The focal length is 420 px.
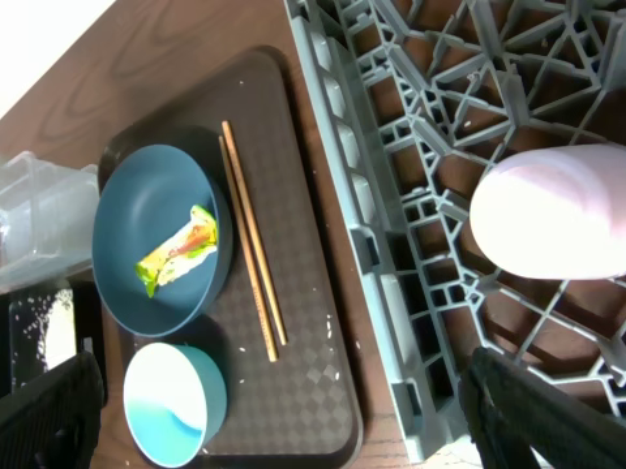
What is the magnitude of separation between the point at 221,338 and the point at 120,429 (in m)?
0.21

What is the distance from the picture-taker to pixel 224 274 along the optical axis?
0.41m

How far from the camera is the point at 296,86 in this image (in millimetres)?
411

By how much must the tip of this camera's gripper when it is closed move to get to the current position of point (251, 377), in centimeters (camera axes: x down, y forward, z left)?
(10.6, 31.9, 5.3)

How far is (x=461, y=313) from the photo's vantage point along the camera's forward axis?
32.2cm

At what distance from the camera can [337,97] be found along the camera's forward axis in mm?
310

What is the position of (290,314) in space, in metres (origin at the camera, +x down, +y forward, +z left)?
(0.075, 0.397, 0.022)

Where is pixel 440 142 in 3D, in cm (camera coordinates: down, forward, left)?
(-6.7, 31.7, -9.2)

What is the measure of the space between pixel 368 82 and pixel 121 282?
1.142ft

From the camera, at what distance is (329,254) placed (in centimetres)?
38.4

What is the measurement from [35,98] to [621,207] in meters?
0.79

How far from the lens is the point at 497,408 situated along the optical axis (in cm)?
8.8

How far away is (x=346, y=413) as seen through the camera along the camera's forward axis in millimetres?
364

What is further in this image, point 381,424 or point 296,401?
point 296,401

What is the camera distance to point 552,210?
0.602ft

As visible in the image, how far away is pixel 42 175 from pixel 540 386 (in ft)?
1.77

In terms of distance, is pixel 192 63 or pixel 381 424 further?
pixel 192 63

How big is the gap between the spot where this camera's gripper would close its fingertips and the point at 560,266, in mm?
147

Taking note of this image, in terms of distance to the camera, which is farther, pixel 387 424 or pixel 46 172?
pixel 46 172

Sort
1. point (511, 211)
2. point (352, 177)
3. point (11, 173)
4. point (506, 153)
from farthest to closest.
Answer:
1. point (11, 173)
2. point (506, 153)
3. point (352, 177)
4. point (511, 211)

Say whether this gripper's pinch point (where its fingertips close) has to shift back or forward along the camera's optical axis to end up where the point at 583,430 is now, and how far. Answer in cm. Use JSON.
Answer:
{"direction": "back", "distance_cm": 2.7}

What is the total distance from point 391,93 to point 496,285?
0.17 m

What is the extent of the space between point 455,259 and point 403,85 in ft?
0.47

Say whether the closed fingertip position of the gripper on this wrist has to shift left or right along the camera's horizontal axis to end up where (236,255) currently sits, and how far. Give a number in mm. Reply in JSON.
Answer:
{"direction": "left", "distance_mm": 70}

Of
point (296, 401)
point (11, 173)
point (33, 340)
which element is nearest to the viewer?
point (296, 401)

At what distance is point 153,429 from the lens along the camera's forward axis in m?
0.44

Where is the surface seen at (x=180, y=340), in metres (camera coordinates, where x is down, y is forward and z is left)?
(0.119, 0.463, 0.149)
